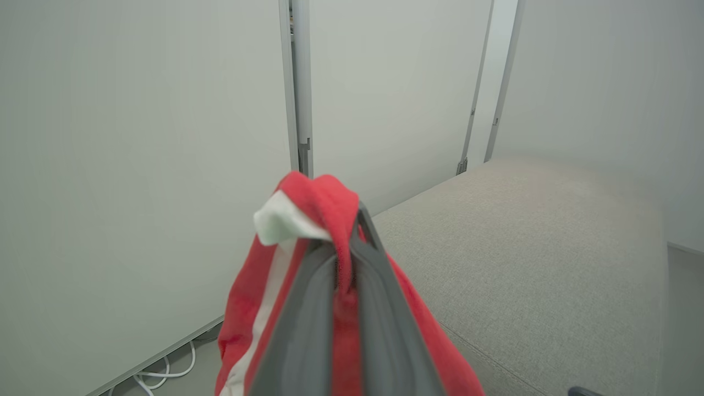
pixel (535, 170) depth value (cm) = 91.9
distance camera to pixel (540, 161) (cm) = 104.9
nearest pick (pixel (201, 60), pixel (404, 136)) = pixel (201, 60)
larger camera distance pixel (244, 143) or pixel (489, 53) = pixel (489, 53)
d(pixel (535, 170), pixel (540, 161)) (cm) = 17.7
